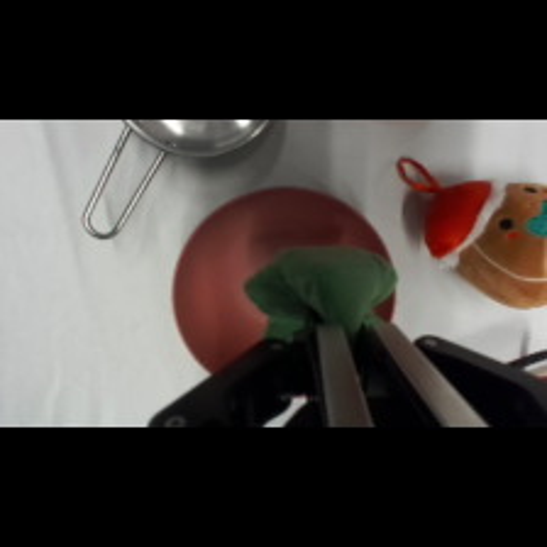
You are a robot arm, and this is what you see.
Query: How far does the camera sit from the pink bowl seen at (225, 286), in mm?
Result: 271
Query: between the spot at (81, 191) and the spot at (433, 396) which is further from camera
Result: spot at (81, 191)
